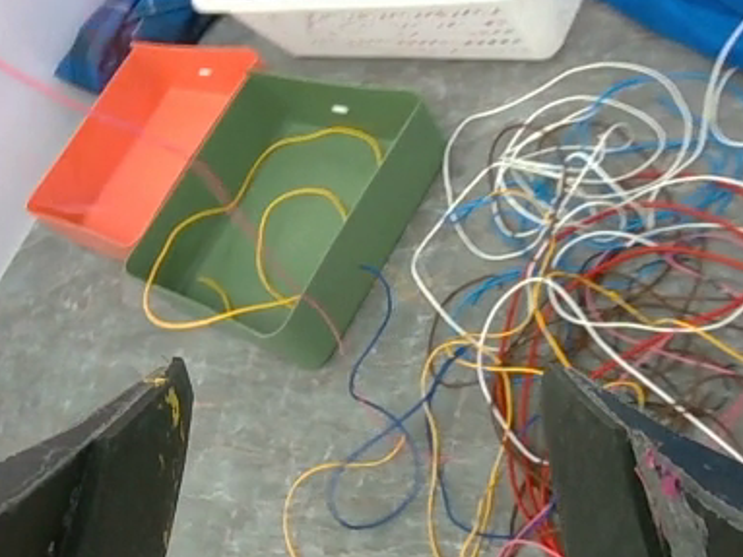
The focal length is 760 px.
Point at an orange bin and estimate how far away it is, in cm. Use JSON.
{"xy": [142, 132], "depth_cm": 77.0}
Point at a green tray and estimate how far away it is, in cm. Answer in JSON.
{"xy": [297, 247], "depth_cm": 59.1}
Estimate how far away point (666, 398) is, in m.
0.366
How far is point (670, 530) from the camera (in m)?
0.086
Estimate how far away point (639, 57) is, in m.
0.531
